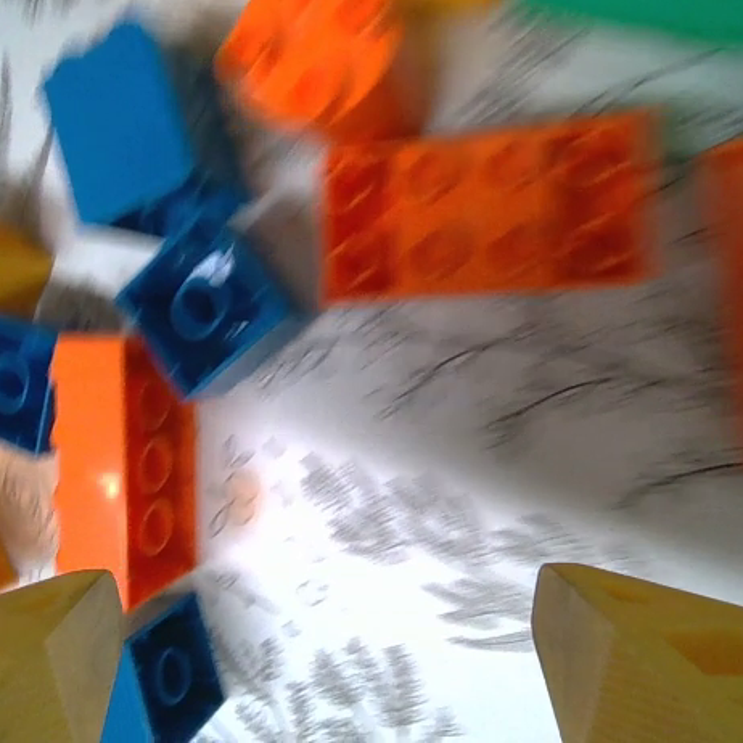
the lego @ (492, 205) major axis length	2.7 in.
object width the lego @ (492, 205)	1.2 in.
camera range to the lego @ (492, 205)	4.8 in.
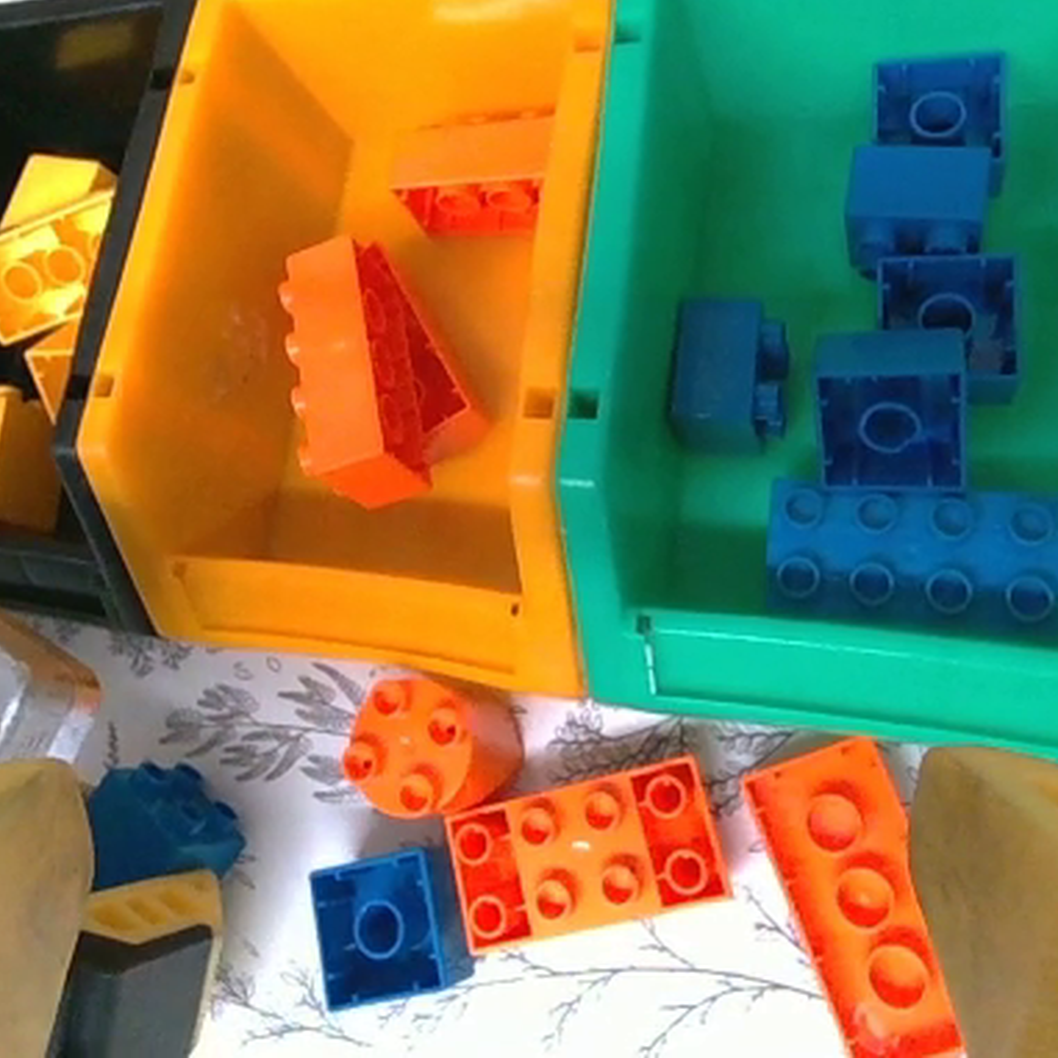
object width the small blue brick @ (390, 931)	1.4 in.
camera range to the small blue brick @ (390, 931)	10.3 in.
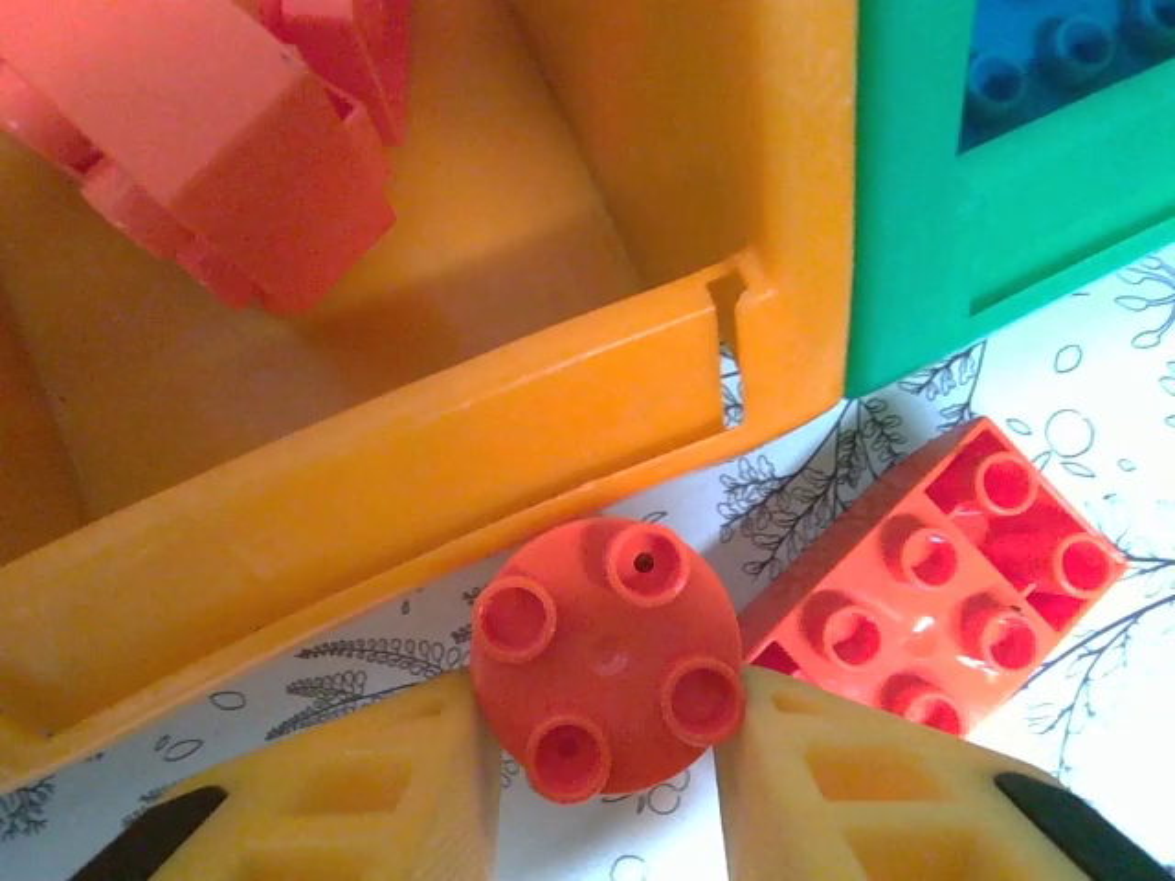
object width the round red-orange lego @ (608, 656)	1.2 in.
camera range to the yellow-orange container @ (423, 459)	3.1 in.
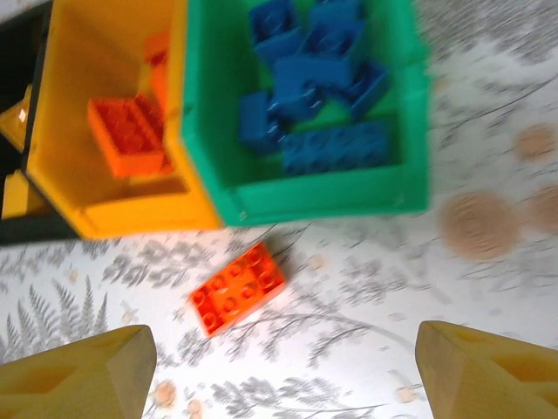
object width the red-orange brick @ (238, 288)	1.3 in.
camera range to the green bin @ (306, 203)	7.5 in.
